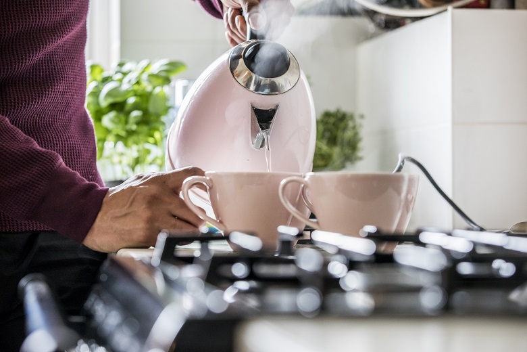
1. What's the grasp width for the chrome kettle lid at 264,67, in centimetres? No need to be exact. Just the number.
8
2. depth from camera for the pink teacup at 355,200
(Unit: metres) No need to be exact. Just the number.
0.93
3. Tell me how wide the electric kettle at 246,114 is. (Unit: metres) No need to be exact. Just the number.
0.18
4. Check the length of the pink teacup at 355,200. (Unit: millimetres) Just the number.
126
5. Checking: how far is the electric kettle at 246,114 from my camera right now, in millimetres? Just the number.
1129
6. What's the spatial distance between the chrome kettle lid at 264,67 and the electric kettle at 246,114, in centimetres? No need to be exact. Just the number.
6
